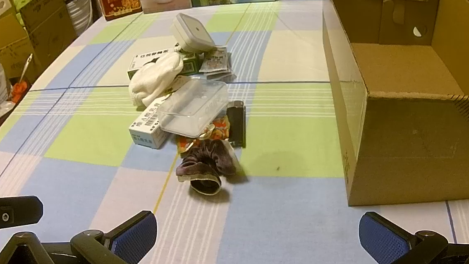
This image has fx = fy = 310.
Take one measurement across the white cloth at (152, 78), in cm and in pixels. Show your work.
Real span ≈ 9.2 cm
Edge pixels: (131, 99), (179, 53)
Span in the image = √((179 − 131)² + (99 − 53)²) = 66 px
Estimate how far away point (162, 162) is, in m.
0.35
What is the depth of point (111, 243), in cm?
8.8
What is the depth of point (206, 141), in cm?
31.6
